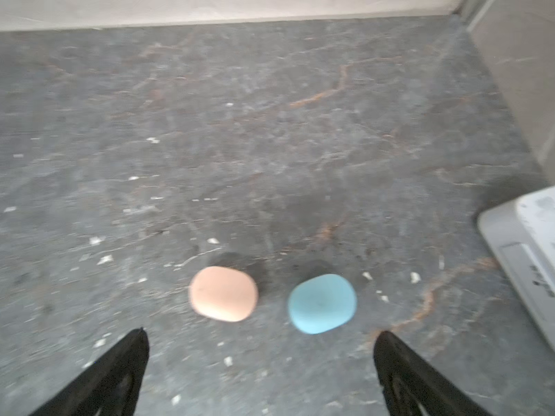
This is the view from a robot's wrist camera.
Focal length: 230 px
Query: Locate the light blue oval case and estimate the distance from the camera (mm).
Result: (321, 303), 205mm
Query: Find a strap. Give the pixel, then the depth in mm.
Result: I can't tell, because I don't see any strap.
Query: Give an estimate of the overall length of the peach case. [mm]
Result: 63mm
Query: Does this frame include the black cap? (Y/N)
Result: N
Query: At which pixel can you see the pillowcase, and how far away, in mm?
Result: The camera can't see the pillowcase from here.
